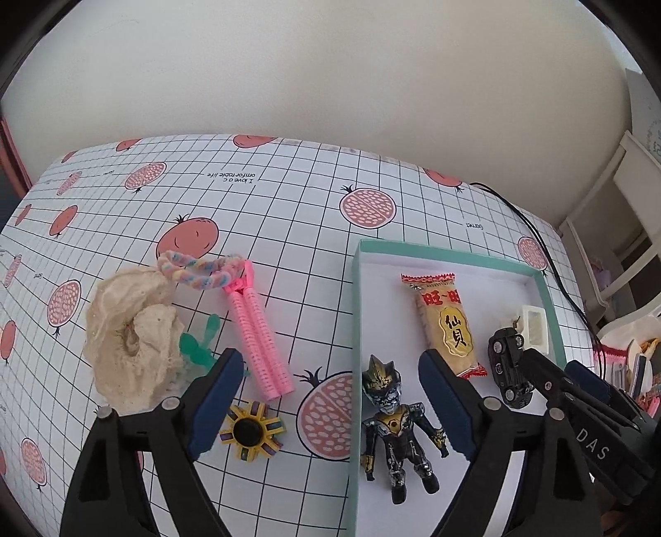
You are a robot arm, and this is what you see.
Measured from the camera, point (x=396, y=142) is 32.5 cm away.
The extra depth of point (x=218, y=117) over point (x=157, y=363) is 18.8 cm.
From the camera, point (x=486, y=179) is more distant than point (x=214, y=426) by 27.9 cm.
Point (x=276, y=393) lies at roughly 14.3 cm from the camera.
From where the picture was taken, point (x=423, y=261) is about 21.3 cm away.
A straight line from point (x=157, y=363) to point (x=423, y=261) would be 21.3 cm long.
